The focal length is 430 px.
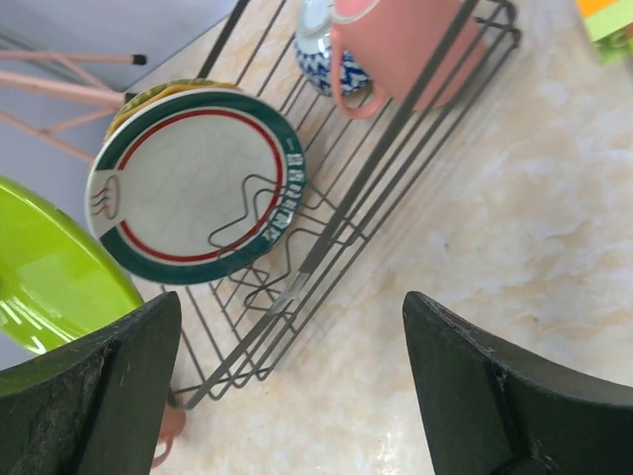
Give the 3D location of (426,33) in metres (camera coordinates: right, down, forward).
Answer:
(0.073, -0.136, 0.286)

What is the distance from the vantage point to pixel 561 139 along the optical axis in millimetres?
302

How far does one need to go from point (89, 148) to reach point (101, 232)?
63.5 cm

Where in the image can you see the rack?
(360,189)

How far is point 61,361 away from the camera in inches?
3.27

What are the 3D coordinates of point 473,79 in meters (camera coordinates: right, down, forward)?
(0.129, -0.130, 0.356)

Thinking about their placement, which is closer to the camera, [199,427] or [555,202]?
[555,202]

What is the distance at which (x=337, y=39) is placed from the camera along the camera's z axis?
301 millimetres

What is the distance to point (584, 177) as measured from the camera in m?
0.287

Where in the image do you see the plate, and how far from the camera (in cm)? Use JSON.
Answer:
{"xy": [13, 248], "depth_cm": 21.9}

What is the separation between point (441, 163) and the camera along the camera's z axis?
1.179 feet

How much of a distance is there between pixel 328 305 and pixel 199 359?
0.687 feet

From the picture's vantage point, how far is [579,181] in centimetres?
28.8

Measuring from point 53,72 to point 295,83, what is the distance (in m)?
0.469

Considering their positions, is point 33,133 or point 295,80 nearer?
point 295,80

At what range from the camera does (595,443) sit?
55mm

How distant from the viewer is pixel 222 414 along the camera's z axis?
466 mm

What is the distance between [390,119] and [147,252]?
0.848 ft

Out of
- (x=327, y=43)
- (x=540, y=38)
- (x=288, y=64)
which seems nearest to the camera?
(x=540, y=38)
